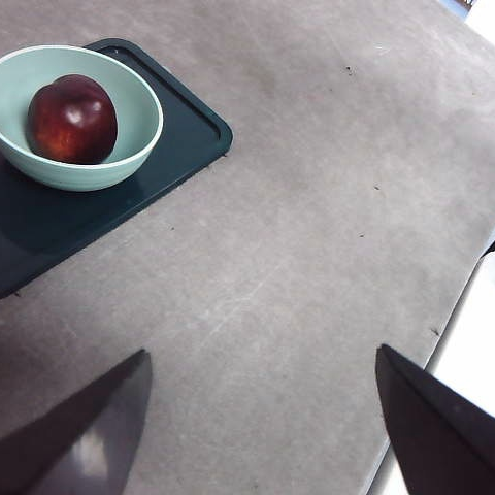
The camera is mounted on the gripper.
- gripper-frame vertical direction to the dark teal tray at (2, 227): down
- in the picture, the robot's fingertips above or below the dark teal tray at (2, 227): below
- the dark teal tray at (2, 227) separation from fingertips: 27.2 cm
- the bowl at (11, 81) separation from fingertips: 32.2 cm
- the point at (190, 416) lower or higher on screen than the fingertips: lower
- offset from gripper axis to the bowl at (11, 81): left by 18.5 cm and up by 6.4 cm
